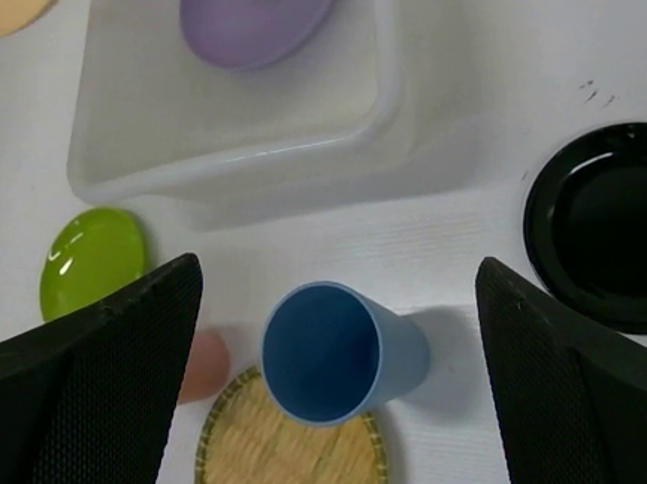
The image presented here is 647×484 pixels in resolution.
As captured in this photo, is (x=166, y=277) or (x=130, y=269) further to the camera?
(x=130, y=269)

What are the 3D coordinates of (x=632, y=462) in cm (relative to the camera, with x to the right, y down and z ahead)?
(3.3, 2.4, 6.3)

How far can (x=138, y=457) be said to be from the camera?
114mm

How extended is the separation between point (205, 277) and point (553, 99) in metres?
0.36

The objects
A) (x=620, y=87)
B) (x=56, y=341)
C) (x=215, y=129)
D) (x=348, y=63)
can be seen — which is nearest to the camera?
(x=56, y=341)

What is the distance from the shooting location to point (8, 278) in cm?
72.8

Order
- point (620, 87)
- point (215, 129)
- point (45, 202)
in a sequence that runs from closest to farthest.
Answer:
point (620, 87), point (215, 129), point (45, 202)

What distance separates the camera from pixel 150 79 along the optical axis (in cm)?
58.8

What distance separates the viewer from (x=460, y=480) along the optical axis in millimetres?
435

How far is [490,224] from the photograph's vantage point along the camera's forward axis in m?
0.46

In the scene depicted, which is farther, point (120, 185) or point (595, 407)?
point (120, 185)

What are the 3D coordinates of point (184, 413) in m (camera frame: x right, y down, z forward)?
(-0.128, 0.157, 0.565)

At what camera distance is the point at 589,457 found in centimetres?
7.5

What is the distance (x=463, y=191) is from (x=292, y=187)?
167mm

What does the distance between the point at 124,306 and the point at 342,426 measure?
39.2cm

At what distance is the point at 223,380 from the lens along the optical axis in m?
0.54

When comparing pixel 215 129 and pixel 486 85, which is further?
pixel 215 129

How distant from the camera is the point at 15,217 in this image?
0.74m

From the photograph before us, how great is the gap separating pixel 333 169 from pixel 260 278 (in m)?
0.13

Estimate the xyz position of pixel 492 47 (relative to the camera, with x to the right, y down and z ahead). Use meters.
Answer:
(0.146, -0.168, 0.486)

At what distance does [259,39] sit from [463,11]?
21.5 cm

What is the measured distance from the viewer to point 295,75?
1.900ft

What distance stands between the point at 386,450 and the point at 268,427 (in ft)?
0.34
